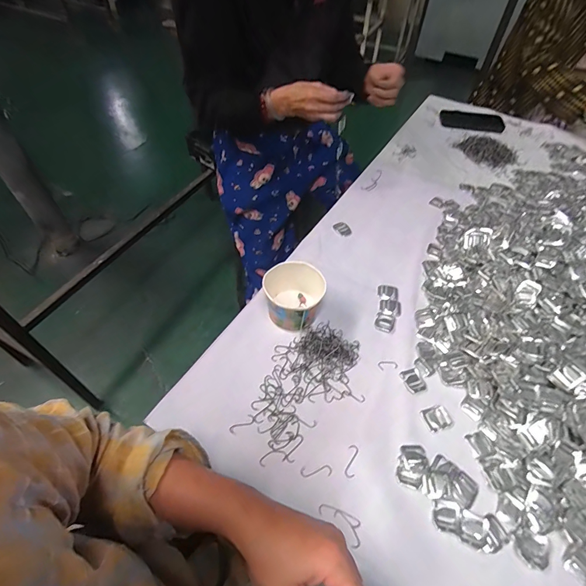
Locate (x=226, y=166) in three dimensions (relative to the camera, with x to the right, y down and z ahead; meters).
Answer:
(-0.178, -0.336, 0.934)

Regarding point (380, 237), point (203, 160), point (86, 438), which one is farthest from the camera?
point (203, 160)

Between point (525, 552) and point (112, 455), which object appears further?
point (525, 552)

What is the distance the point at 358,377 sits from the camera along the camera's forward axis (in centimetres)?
51.7

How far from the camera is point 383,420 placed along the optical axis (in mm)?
476

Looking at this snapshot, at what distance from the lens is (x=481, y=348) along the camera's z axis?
526mm

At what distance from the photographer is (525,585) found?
377 millimetres

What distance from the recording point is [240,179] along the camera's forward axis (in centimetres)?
93.9

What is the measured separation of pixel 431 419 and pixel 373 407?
7.9cm

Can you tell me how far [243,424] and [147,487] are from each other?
173 millimetres

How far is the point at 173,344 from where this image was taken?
4.954 ft

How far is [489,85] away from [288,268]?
1120 millimetres

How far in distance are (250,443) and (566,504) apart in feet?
1.269

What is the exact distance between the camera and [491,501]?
1.393 ft

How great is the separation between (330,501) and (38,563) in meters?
0.317

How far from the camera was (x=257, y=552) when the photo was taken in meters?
0.279

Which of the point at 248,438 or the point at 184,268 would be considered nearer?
the point at 248,438

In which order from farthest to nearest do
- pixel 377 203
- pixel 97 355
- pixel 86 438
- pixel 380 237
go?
1. pixel 97 355
2. pixel 377 203
3. pixel 380 237
4. pixel 86 438

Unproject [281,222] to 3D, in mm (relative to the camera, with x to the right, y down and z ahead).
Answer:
(-34, -201, 1005)

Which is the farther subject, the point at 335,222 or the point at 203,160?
the point at 203,160

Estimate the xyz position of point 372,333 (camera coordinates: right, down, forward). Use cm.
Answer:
(12.7, 6.5, 56.4)

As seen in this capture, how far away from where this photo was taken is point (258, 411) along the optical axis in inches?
18.91

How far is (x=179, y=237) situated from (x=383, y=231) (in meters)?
1.295
